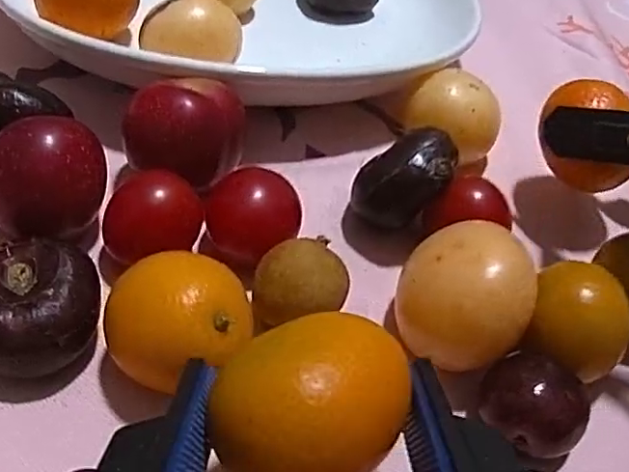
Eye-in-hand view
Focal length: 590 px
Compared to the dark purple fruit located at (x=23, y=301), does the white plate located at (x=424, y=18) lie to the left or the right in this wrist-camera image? right
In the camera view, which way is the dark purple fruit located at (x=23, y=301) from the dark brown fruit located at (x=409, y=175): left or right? left
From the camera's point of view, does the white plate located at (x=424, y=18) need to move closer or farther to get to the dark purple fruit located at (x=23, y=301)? closer
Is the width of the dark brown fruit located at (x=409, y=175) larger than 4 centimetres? no
